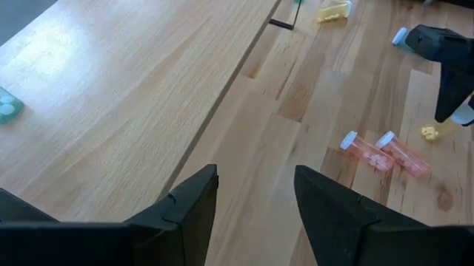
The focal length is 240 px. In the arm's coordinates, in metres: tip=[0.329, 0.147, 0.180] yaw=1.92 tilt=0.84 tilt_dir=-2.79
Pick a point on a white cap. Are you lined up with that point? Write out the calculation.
White cap: pixel (351, 136)
Spot straight below the gripper: (248, 229)
Offset right in the picture ~ 0.135 m
Offset up in the picture ~ 0.110 m
Picture right, in the arm's axes = (cos(yaw), sin(yaw)) = (cos(1.92), sin(1.92)) = (-0.342, 0.940)
Picture up, in the arm's axes = (-sin(yaw), cos(yaw)) = (-0.940, -0.342)
Move = offset right * picture right + offset up * picture up = 0.135 * (-0.342, 0.940) + 0.110 * (-0.940, -0.342) = (-0.150, 0.089) m
New position = tip + move = (0.329, 0.147) + (-0.150, 0.089) = (0.179, 0.236) m
Length of the move = sqrt((-0.150)**2 + 0.089**2) = 0.174 m
Lined up (within 0.02 m)? 0.174 >= 0.02, so no
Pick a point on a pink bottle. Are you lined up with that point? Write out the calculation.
Pink bottle: pixel (369, 154)
Spot straight below the gripper: (248, 229)
Offset right in the picture ~ 0.163 m
Offset up in the picture ~ 0.093 m
Picture right, in the arm's axes = (cos(yaw), sin(yaw)) = (cos(1.92), sin(1.92)) = (-0.342, 0.940)
Picture up, in the arm's axes = (-sin(yaw), cos(yaw)) = (-0.940, -0.342)
Move = offset right * picture right + offset up * picture up = 0.163 * (-0.342, 0.940) + 0.093 * (-0.940, -0.342) = (-0.143, 0.121) m
New position = tip + move = (0.329, 0.147) + (-0.143, 0.121) = (0.186, 0.268) m
Length of the move = sqrt((-0.143)**2 + 0.121**2) = 0.187 m
Lined up (within 0.02 m)? 0.187 >= 0.02, so no
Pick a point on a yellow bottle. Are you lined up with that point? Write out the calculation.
Yellow bottle: pixel (335, 12)
Spot straight below the gripper: (248, 229)
Offset right in the picture ~ 0.163 m
Offset up in the picture ~ 0.365 m
Picture right, in the arm's axes = (cos(yaw), sin(yaw)) = (cos(1.92), sin(1.92)) = (-0.342, 0.940)
Picture up, in the arm's axes = (-sin(yaw), cos(yaw)) = (-0.940, -0.342)
Move = offset right * picture right + offset up * picture up = 0.163 * (-0.342, 0.940) + 0.365 * (-0.940, -0.342) = (-0.399, 0.028) m
New position = tip + move = (0.329, 0.147) + (-0.399, 0.028) = (-0.070, 0.175) m
Length of the move = sqrt((-0.399)**2 + 0.028**2) = 0.400 m
Lined up (within 0.02 m)? 0.400 >= 0.02, so no
